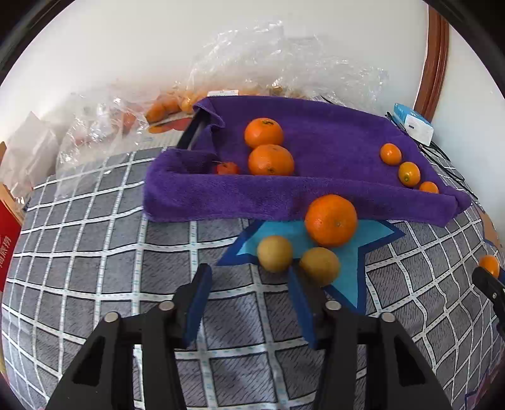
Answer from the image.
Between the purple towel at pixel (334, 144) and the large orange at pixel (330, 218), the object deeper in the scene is the purple towel.
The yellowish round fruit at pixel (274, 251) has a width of 0.023 m.
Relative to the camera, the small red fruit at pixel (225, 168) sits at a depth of 0.162 m.
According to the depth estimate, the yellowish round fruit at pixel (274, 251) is 0.119 m from the camera.
